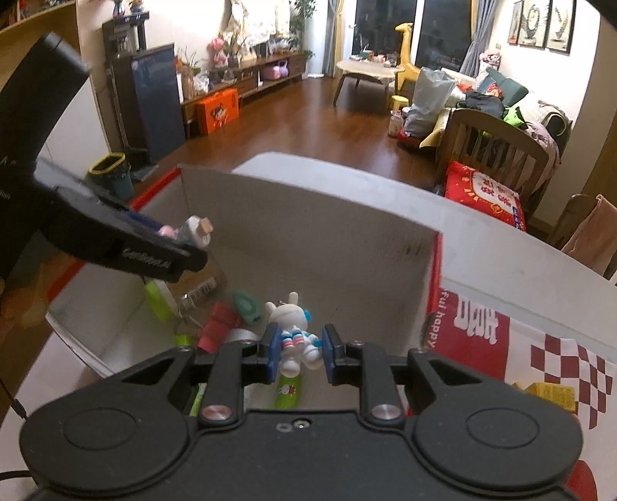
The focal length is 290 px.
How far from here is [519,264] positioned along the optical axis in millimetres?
351

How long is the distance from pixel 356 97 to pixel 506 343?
11.805ft

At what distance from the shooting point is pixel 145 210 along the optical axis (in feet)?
0.84

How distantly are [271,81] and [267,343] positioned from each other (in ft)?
11.96

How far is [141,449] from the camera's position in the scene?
40 millimetres

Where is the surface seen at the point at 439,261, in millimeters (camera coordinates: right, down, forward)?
(104, -2, 202)

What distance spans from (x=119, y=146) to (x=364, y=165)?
183.0 cm

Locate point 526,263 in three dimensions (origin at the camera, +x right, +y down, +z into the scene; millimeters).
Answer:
(353, -1, 353)

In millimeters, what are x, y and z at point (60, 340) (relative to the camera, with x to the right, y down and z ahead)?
(-278, 88, 235)

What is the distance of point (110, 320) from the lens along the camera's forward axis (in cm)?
24.5

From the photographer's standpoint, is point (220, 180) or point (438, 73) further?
point (438, 73)

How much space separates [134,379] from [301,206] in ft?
0.73

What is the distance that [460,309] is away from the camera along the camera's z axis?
0.979 ft

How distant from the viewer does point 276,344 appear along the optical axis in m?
0.11

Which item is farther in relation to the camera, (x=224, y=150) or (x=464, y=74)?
(x=464, y=74)

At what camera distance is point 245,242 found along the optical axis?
0.33m

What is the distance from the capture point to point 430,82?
1.71 metres

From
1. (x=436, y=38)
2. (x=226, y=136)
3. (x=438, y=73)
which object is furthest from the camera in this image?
(x=436, y=38)

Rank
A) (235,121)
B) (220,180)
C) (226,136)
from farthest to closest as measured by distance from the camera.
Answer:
(235,121) > (226,136) > (220,180)

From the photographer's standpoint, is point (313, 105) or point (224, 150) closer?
point (224, 150)

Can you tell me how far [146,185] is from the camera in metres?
1.69

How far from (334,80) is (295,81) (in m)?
0.63

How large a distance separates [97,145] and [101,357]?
5.899 feet
